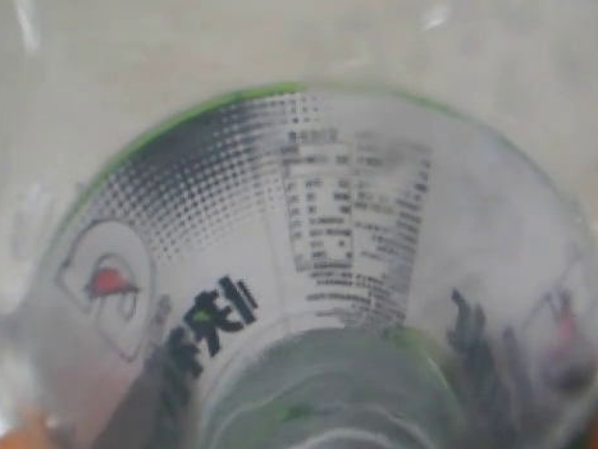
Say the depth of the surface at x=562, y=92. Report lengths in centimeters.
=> The surface at x=562, y=92 sits about 33.7 cm away.
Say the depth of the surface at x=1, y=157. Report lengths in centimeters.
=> The surface at x=1, y=157 sits about 33.5 cm away.
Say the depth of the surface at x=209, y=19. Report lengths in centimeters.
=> The surface at x=209, y=19 sits about 39.1 cm away.
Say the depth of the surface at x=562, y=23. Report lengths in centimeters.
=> The surface at x=562, y=23 sits about 37.4 cm away.
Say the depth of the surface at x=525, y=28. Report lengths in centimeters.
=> The surface at x=525, y=28 sits about 37.3 cm away.
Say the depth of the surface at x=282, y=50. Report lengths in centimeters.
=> The surface at x=282, y=50 sits about 37.6 cm away.
